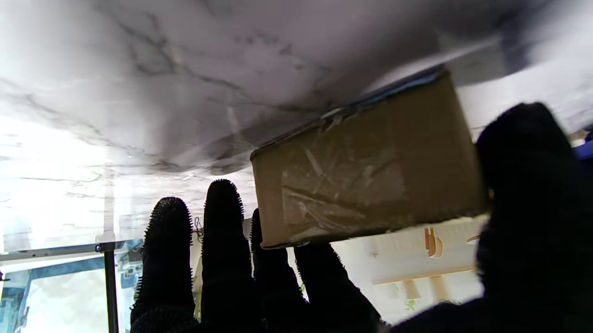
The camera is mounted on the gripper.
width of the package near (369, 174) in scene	40 mm
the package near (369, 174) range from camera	74 mm
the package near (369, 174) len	70 mm
